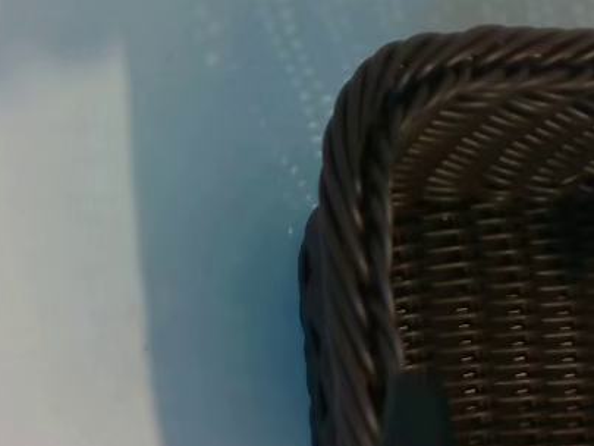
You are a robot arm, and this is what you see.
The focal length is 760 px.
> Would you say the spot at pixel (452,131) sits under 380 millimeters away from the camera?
Yes
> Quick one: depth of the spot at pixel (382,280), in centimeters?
15.9 centimeters
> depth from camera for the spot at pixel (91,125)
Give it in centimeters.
21.5 centimeters
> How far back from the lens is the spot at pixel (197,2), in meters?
0.224 meters
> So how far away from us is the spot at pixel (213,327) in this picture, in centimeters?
22.5 centimeters
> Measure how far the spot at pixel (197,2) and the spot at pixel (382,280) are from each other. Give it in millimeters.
112 millimeters
